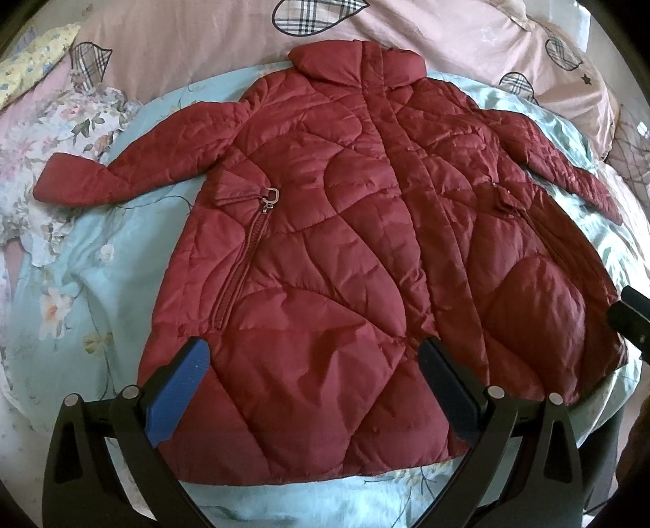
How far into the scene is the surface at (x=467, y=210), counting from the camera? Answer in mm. 237 mm
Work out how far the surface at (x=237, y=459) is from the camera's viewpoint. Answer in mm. 121 mm
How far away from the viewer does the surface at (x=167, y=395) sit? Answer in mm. 67 mm
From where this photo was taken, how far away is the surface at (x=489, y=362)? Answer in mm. 160 mm
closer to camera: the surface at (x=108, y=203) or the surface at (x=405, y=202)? the surface at (x=405, y=202)
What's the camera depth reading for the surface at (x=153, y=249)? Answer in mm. 268 mm
